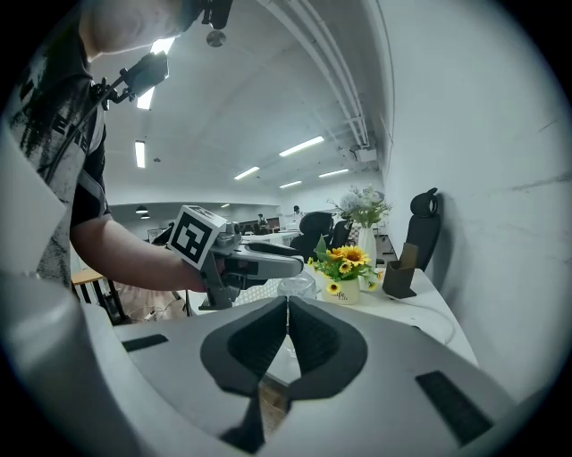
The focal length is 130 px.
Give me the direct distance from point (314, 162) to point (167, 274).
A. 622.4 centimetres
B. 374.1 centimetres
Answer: A. 622.4 centimetres
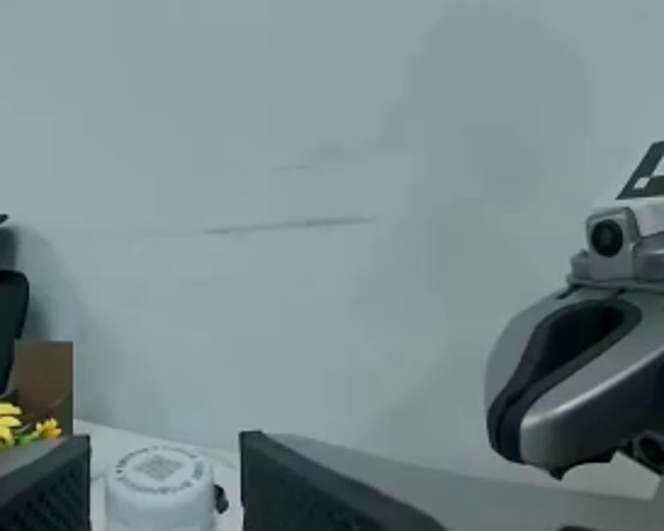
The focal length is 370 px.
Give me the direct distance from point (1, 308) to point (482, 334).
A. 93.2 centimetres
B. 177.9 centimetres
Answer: A. 93.2 centimetres
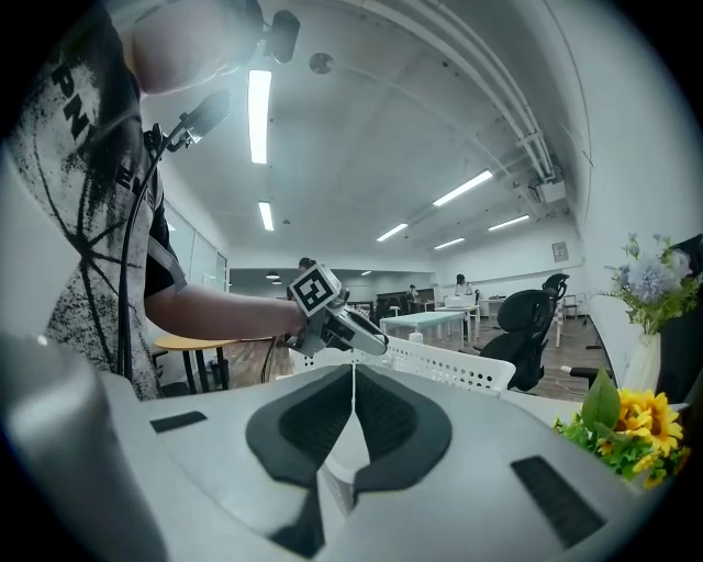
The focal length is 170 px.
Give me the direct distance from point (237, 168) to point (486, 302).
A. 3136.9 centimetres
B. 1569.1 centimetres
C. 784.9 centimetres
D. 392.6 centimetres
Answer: C. 784.9 centimetres
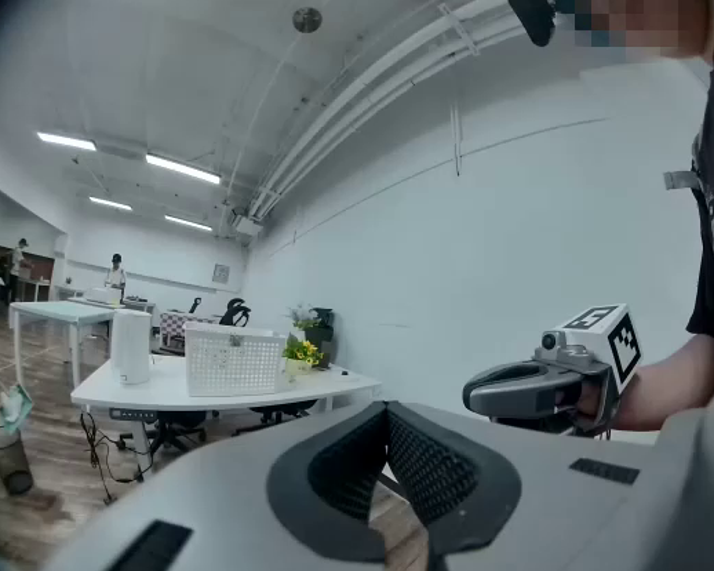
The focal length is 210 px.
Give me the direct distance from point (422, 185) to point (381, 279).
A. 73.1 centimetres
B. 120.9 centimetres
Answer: A. 73.1 centimetres
